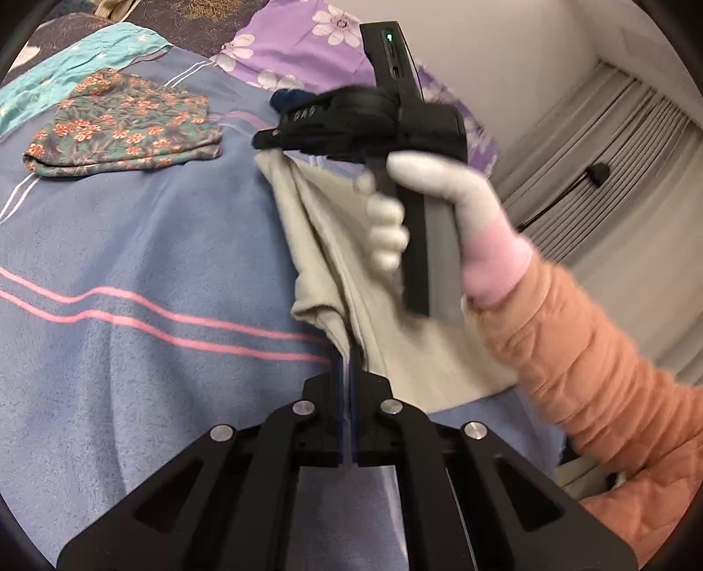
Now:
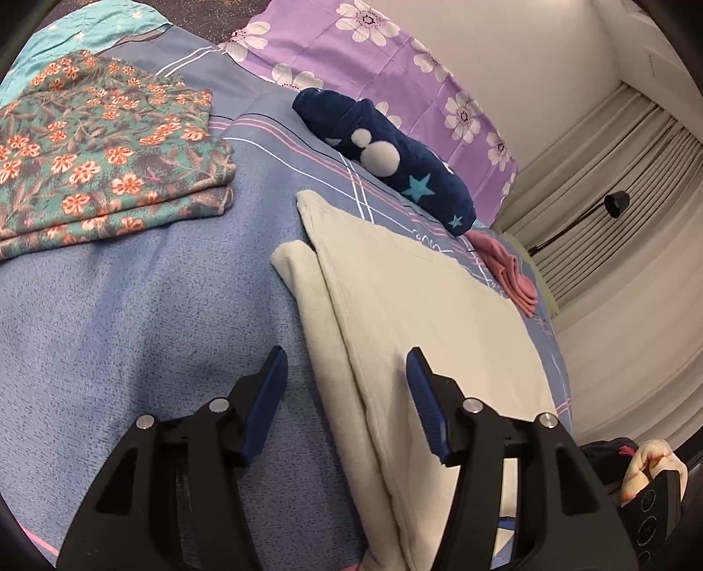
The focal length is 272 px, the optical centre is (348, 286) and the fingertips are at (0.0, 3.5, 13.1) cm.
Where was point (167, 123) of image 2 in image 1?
[181, 115]
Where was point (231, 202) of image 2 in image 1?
[220, 153]
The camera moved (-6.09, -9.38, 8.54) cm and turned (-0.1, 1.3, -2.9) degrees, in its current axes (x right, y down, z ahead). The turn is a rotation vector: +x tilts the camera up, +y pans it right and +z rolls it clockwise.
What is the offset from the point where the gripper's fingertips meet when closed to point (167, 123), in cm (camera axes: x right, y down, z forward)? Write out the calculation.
Match in image 1: (181, 115)
Lens distortion: too large to triangulate
Estimated depth ≈ 13.6 cm
Right of the camera ≈ -13.1 cm
Down from the camera ≈ -11.8 cm
Offset = (right, down, depth) - fingertips = (-13.1, -11.8, 13.6) - (0.0, 3.5, 13.1) = (-13.1, -15.3, 0.5) cm
Would closing now pinch that exact spot? no
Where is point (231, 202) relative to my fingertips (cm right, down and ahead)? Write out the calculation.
Match in image 1: (220, 153)
Lens distortion: too large to triangulate
Estimated depth ≈ 14.0 cm
Right of the camera ≈ -6.7 cm
Down from the camera ≈ -4.8 cm
Offset = (right, down, depth) - fingertips = (-6.7, -4.8, 14.0) - (0.0, 3.5, 13.1) = (-6.7, -8.3, 0.9) cm
Would closing now pinch that exact spot? no
